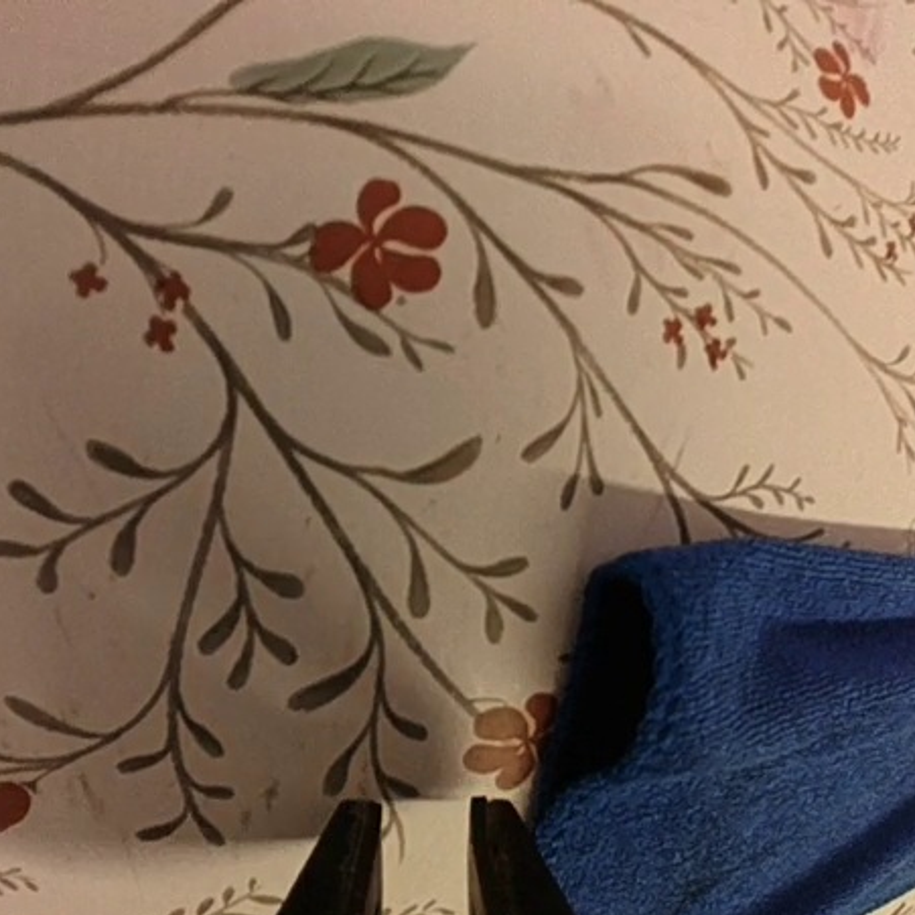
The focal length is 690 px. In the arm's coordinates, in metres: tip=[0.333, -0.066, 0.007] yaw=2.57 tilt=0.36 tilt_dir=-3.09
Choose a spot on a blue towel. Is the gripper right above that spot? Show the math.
Blue towel: pixel (836, 711)
Spot straight below the gripper: (414, 802)
Offset right in the picture ≈ 0.078 m
Offset up in the picture ≈ 0.005 m
Picture right, in the arm's axes = (cos(yaw), sin(yaw)) = (cos(2.57), sin(2.57)) = (-0.841, 0.541)
Picture up, in the arm's axes = (-sin(yaw), cos(yaw)) = (-0.541, -0.841)
Move = offset right × picture right + offset up × picture up = 0.078 × (-0.841, 0.541) + 0.005 × (-0.541, -0.841) = (-0.068, 0.038) m
Target = tip + move = (0.333, -0.066) + (-0.068, 0.038) = (0.265, -0.028) m
Distance to move = √((-0.068)² + 0.038²) = 0.078 m
Lined up (within 0.02 m)? 0.078 ≥ 0.02, so no
